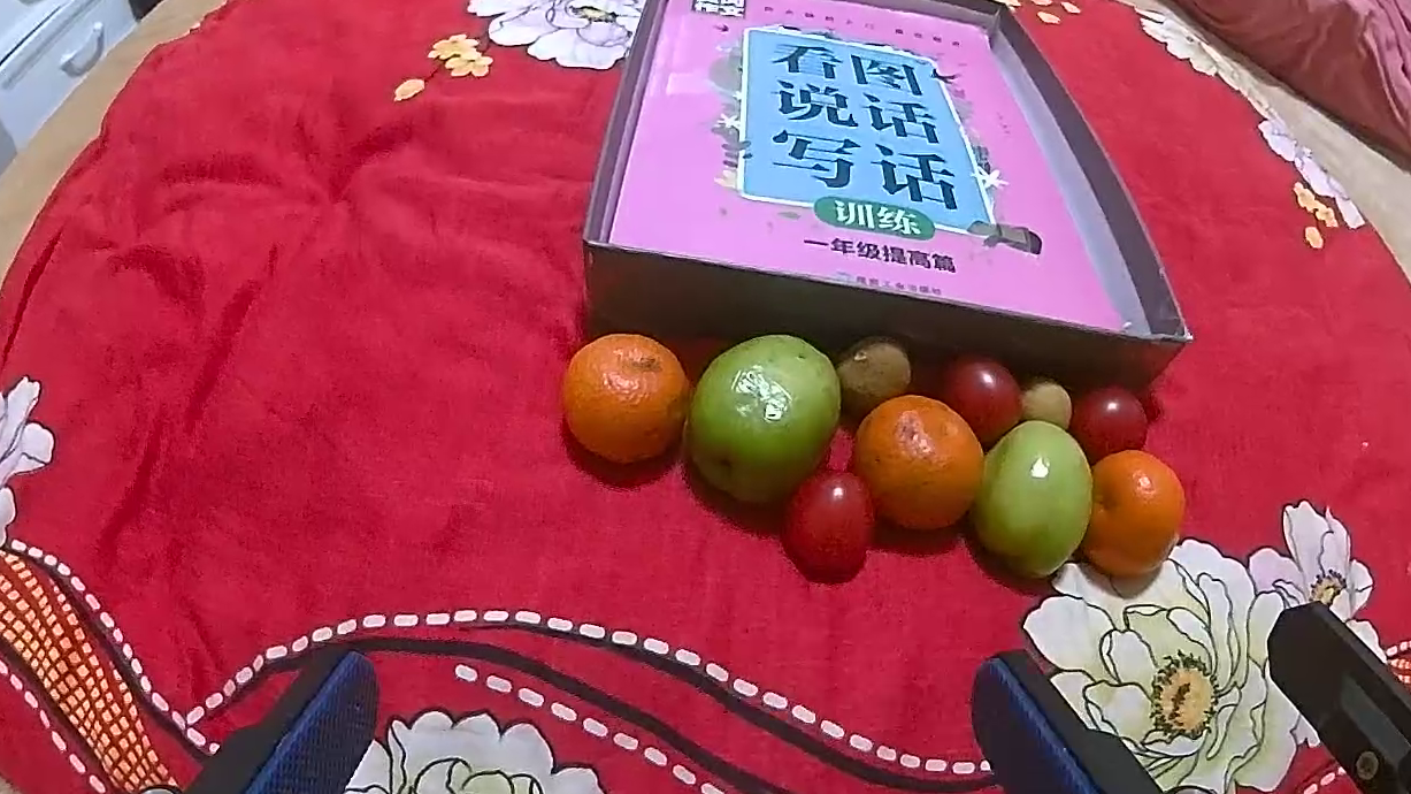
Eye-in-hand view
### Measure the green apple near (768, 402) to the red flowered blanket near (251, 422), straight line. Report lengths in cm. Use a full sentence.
The 3D distance between the green apple near (768, 402) and the red flowered blanket near (251, 422) comes to 17.4 cm.

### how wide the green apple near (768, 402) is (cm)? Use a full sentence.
The breadth of the green apple near (768, 402) is about 4.2 cm.

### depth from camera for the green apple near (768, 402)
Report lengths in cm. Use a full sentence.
The estimated depth of the green apple near (768, 402) from the camera is 20.4 cm.

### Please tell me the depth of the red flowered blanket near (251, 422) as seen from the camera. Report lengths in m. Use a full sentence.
From the lens, the red flowered blanket near (251, 422) is about 0.212 m away.

